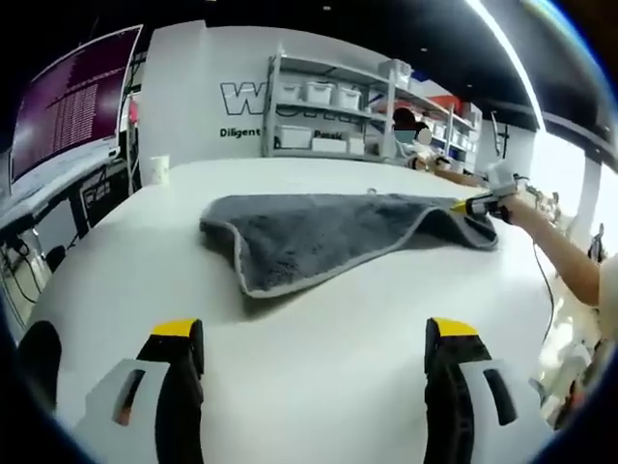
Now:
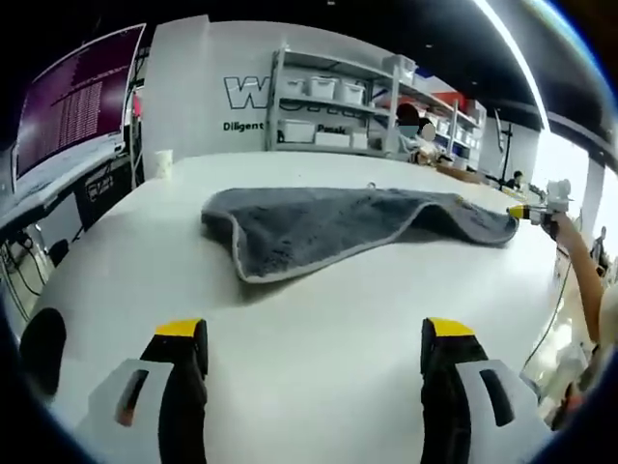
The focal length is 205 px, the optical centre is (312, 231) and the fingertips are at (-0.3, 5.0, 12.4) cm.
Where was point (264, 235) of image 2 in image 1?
[266, 245]
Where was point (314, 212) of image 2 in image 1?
[317, 219]
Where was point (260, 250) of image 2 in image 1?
[263, 262]
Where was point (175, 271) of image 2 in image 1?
[173, 283]
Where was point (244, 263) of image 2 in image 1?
[247, 276]
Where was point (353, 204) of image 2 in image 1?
[357, 210]
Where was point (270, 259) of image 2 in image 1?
[275, 271]
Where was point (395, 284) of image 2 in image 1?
[403, 293]
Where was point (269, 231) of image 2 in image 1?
[272, 240]
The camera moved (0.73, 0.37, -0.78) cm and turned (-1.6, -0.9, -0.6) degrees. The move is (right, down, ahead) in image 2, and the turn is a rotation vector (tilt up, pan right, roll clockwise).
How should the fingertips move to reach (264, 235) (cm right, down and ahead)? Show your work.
Match in image 1: (266, 245)
Lens distortion: small
Without the rotation = (266, 245) rotated by (1.6, 0.9, 0.6) degrees = (269, 239)
Disparity in x = 269 - 264 = 5 px, too small to triangulate
Depth by eye ~ 23.1 cm
Right of the camera ~ -5.6 cm
Down from the camera ~ 0.5 cm
Offset = (right, down, depth) - fingertips = (-5.6, 0.5, 23.1) - (-0.3, 5.0, 12.4) = (-5.3, -4.5, 10.7) cm
If I closed now, would that point be between the fingertips? no
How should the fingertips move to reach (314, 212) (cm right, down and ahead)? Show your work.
Match in image 1: (317, 219)
Lens distortion: small
Without the rotation = (317, 219) rotated by (1.6, 0.9, 0.6) degrees = (320, 213)
Disparity in x = 320 - 314 = 6 px, too small to triangulate
Depth by eye ~ 29.9 cm
Right of the camera = (x - centre x) * depth / focal length = (314 - 312) * 29.9 / 205 = 0.3 cm
Down from the camera = (y - centre y) * depth / focal length = (212 - 231) * 29.9 / 205 = -2.8 cm
Offset = (right, down, depth) - fingertips = (0.3, -2.8, 29.9) - (-0.3, 5.0, 12.4) = (0.6, -7.8, 17.5) cm
If I closed now, would that point be between the fingertips? no
